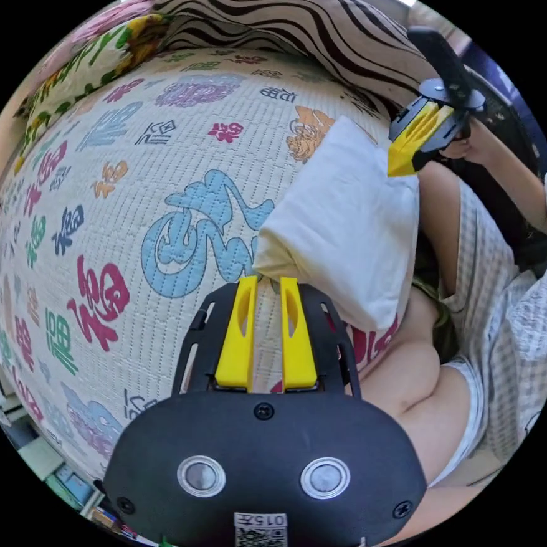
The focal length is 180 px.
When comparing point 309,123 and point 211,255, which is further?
point 309,123

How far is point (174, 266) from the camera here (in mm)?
206

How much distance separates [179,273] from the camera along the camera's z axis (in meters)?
0.206

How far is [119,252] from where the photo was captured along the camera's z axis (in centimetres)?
19.3

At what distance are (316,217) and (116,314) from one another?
0.299 metres

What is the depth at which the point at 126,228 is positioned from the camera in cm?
19.8

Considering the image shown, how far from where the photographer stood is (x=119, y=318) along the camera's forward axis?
0.185m

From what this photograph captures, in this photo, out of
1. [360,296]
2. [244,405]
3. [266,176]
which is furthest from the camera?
[266,176]

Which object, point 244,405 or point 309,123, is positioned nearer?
point 244,405

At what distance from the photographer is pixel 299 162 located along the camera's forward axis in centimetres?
26.0

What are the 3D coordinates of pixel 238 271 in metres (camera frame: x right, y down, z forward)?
(-0.044, -0.003, 0.223)

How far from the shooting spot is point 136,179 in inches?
8.12

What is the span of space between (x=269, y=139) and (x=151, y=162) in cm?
20.8

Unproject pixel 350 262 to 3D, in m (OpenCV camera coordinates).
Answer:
(0.087, -0.012, 0.188)

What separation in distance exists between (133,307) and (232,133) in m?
0.319

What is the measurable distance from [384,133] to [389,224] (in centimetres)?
33.3

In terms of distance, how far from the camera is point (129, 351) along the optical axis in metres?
0.183

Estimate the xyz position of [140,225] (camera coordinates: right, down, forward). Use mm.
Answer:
(-191, -69, 203)

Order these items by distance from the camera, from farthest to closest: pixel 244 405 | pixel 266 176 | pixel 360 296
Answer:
pixel 266 176 → pixel 360 296 → pixel 244 405

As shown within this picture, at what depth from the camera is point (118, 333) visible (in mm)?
182

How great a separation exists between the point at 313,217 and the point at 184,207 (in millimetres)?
174

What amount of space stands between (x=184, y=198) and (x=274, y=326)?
218 mm

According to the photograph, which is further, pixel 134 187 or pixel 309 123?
pixel 309 123
